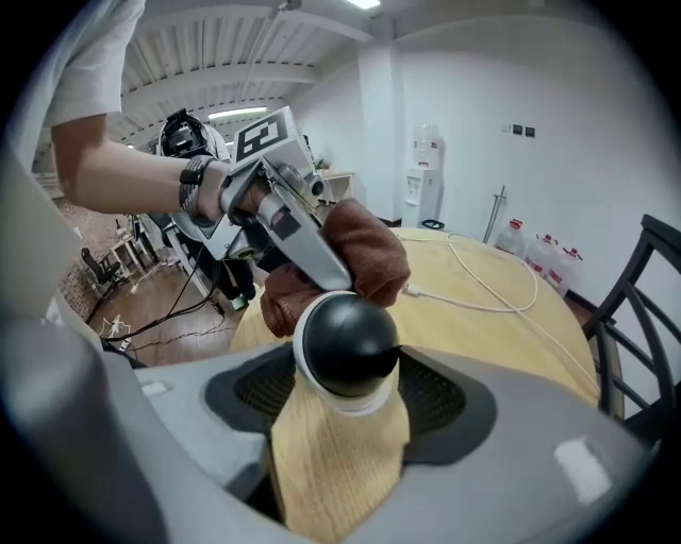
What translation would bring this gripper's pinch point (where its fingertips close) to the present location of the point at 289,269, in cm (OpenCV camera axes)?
(-3.9, -5.3, 2.7)

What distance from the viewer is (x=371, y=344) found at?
0.08 m

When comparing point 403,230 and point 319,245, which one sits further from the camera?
point 403,230

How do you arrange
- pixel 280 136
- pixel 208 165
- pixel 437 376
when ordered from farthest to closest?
pixel 208 165
pixel 280 136
pixel 437 376

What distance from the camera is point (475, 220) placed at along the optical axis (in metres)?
1.35

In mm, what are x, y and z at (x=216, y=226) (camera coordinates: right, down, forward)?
(-128, -43, 135)

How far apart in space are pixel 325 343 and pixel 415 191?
1.82 m

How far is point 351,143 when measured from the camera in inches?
80.78

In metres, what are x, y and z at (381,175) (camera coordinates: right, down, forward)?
(0.489, -1.200, 1.866)

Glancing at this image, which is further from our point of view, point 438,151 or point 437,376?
point 438,151

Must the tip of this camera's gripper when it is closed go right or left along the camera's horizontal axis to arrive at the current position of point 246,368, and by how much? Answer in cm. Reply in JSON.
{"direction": "left", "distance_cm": 3.2}

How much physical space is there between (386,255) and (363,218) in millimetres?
33

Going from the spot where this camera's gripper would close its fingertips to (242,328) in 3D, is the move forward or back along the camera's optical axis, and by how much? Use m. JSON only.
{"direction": "forward", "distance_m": 0.097}

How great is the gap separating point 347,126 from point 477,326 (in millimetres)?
2821

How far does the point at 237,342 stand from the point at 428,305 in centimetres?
26.9

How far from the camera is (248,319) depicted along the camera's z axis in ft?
0.71

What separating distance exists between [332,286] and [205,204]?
16.6 cm

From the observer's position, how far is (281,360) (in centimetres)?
7.3

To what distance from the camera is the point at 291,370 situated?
82 mm

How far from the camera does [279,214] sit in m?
0.12

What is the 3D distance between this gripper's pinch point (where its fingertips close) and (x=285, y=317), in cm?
4.6

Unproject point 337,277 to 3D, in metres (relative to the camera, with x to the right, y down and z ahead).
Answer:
(-0.004, 0.006, 0.117)

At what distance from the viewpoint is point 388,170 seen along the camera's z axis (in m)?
1.75

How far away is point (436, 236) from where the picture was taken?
0.38m

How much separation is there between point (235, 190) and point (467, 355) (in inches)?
11.10

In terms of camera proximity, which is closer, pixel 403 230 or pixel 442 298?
pixel 442 298

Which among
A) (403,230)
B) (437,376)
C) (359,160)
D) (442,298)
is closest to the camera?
(437,376)
